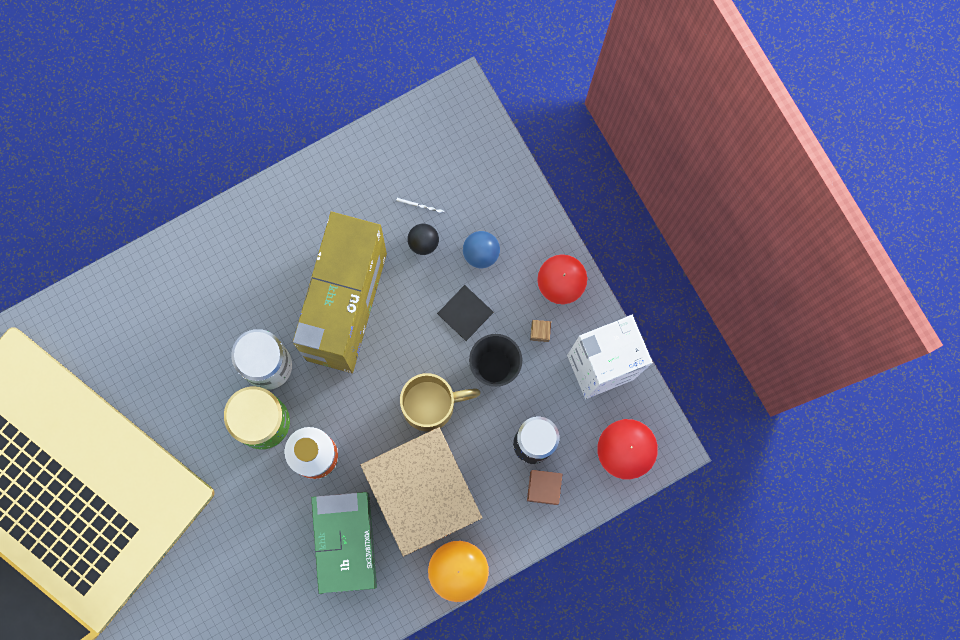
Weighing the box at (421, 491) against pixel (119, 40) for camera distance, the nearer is the box at (421, 491).
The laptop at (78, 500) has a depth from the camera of 205 centimeters.
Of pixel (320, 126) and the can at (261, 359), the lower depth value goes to the can at (261, 359).
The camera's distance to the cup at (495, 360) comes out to 209 centimeters.
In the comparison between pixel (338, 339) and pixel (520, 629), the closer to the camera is pixel (338, 339).
